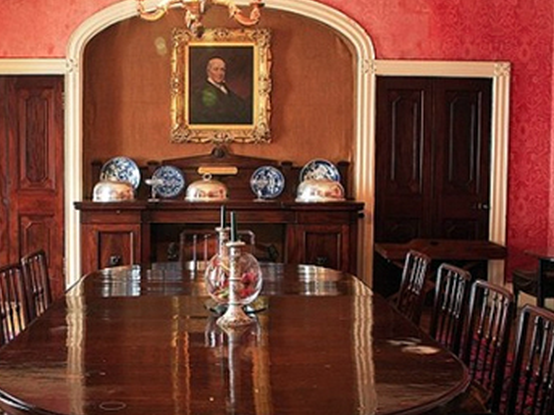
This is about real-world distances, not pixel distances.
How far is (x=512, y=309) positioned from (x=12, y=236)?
5.70 meters

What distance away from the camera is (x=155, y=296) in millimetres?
3543

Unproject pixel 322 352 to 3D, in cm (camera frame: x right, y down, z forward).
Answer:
(14, 45, 251)

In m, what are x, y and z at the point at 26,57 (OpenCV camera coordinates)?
(-2.29, -1.37, 7.31)

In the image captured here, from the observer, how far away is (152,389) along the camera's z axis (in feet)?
6.77

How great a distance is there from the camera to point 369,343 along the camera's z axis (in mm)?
2677

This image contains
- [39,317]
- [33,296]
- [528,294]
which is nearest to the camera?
[39,317]

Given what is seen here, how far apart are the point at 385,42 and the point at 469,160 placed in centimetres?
134

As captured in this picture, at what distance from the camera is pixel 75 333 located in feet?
9.00

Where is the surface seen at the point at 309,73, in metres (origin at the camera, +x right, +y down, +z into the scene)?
(0.30, -1.28, 7.85)

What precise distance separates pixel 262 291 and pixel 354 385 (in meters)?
1.63

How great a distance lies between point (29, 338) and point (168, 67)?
541 cm

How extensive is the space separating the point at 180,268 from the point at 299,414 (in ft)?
8.64

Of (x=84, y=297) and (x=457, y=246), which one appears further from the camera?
(x=457, y=246)

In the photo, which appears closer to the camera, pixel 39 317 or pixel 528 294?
pixel 39 317

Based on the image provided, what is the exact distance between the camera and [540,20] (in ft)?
24.9

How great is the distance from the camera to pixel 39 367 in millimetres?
2282

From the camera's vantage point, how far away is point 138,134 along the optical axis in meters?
7.75

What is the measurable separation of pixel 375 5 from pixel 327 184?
172 cm

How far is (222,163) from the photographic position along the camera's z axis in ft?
25.2

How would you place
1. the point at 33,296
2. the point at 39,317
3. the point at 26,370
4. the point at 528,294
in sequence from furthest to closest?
1. the point at 528,294
2. the point at 33,296
3. the point at 39,317
4. the point at 26,370

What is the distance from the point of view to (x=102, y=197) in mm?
6913
